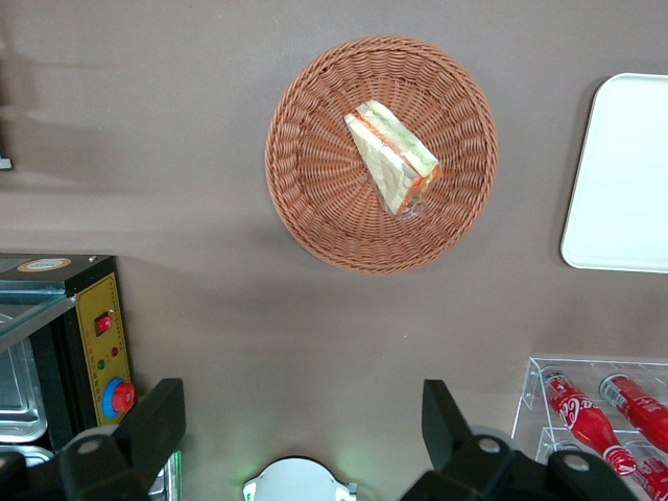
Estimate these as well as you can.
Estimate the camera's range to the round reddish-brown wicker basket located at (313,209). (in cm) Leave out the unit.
56.7

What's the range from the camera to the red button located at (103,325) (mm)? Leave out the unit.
564

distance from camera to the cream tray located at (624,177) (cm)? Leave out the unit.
55.9

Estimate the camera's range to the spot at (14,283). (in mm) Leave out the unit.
486

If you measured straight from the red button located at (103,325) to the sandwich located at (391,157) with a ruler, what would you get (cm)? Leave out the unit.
45.4

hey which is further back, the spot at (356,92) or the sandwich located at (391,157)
spot at (356,92)

